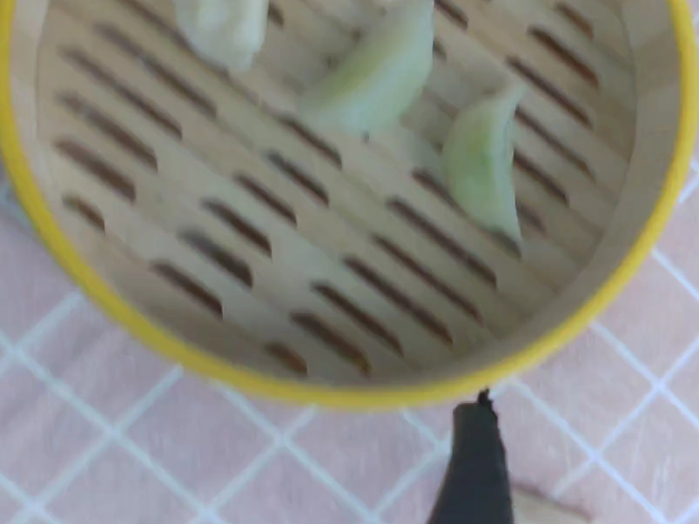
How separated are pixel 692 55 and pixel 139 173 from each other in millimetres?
188

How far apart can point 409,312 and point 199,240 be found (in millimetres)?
79

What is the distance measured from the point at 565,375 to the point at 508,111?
11.1cm

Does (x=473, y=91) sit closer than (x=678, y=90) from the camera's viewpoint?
No

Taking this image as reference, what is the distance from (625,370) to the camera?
321 mm

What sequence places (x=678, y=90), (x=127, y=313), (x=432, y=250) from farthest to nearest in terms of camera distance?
1. (x=432, y=250)
2. (x=678, y=90)
3. (x=127, y=313)

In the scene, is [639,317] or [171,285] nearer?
[171,285]

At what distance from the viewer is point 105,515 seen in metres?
0.299

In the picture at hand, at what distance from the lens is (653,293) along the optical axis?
0.322 m

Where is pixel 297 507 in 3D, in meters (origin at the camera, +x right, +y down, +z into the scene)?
(-0.020, 0.096, 0.307)

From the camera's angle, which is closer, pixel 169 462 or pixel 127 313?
pixel 127 313

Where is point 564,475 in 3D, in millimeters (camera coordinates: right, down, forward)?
(87, 87, 318)

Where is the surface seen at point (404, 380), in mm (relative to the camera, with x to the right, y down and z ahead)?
(18, 40, 261)

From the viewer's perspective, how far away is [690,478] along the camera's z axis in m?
0.324

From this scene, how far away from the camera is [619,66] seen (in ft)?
0.926

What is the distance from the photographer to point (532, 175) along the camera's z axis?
0.289 m

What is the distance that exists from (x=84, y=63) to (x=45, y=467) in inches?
5.84

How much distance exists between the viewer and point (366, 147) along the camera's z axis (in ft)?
0.928

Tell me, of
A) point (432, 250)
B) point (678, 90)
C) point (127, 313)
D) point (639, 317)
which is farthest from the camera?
point (639, 317)

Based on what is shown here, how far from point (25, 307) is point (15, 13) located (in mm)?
108

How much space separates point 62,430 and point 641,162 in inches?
9.13

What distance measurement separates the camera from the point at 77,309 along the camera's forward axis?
29.8 centimetres

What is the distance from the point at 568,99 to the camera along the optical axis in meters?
0.289
